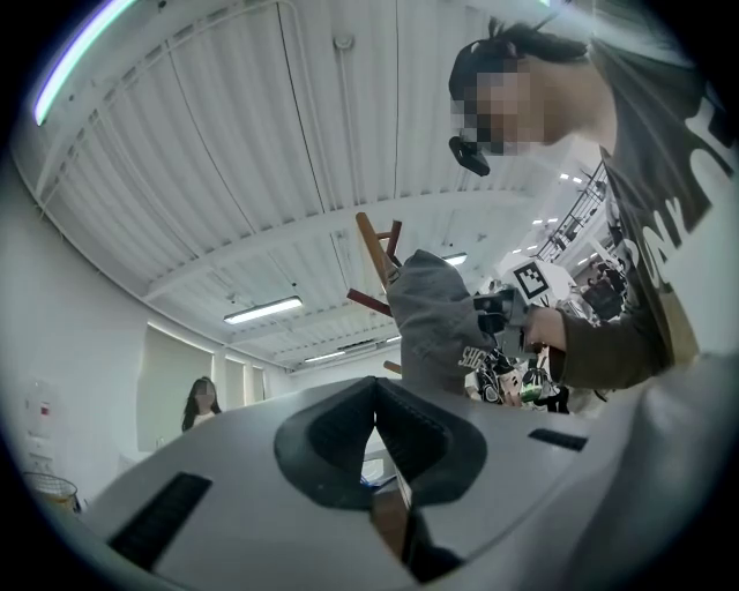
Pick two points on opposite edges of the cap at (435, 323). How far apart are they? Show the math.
Actual size ≈ 8.9 cm
Opposite edges: (399, 330), (477, 315)
Size in the image = √((477 − 399)² + (330 − 315)²) = 79 px
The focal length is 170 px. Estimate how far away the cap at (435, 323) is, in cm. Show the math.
Depth = focal length × actual size ÷ size in the image = 170 × 8.9 ÷ 79 = 19.2 cm
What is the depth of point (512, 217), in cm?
223.9
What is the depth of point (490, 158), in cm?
140.2
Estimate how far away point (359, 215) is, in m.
0.442
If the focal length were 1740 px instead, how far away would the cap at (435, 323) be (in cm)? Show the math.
Depth = focal length × actual size ÷ size in the image = 1740 × 8.9 ÷ 79 = 196.0 cm
